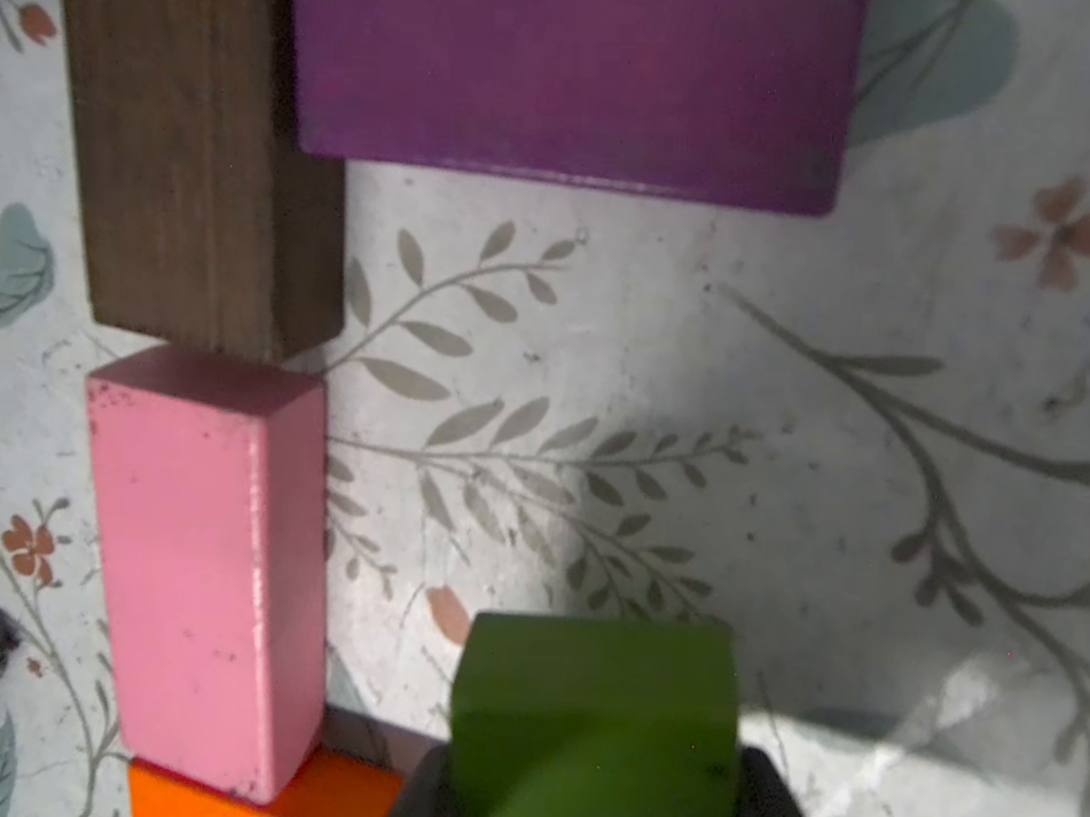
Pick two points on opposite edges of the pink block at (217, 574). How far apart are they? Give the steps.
Physical size ≈ 3.1 cm
Edges: (104, 574), (326, 575)
Apparent size = √((326 - 104)² + (575 - 574)²) = 222 px
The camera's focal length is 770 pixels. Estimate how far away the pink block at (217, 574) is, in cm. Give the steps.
Depth = focal length × physical size / apparent size = 770 × 3.1 / 222 = 10.8 cm
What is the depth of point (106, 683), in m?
0.144
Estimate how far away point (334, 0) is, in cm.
8.1
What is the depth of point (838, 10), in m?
0.068
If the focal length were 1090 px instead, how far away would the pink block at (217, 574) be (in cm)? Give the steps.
Depth = focal length × physical size / apparent size = 1090 × 3.1 / 222 = 15.2 cm
